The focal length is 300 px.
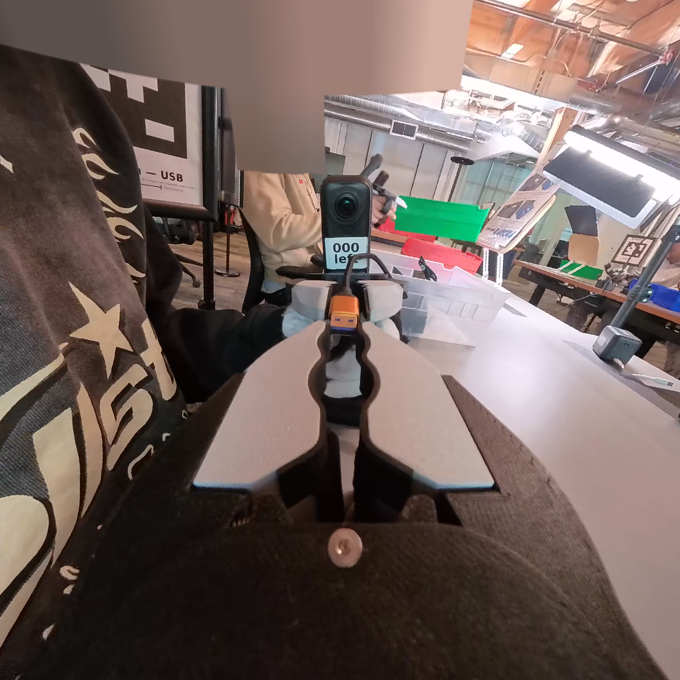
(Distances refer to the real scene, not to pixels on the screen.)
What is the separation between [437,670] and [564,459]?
35.0cm

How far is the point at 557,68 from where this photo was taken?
4.043m

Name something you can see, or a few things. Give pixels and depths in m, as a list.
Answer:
- USB plug (344, 310): 0.145 m

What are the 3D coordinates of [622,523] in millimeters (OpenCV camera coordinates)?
(236, 153, 240)

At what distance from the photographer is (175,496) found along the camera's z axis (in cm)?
6.1

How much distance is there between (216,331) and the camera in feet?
1.054

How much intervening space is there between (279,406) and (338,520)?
151mm

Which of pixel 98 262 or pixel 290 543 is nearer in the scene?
pixel 290 543

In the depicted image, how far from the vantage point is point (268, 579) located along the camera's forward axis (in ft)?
0.149

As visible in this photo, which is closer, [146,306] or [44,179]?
[44,179]

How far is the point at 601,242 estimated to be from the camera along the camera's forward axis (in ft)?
15.707

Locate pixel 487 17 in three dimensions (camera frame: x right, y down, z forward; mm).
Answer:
(1888, -4122, 3813)

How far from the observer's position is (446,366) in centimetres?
43.8

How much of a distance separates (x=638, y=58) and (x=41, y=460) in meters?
5.972

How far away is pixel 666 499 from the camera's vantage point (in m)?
0.276

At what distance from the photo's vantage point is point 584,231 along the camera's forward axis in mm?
2378

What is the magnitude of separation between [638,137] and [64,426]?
622.4 cm

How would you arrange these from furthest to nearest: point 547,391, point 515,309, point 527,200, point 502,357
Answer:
point 527,200 > point 515,309 > point 502,357 > point 547,391
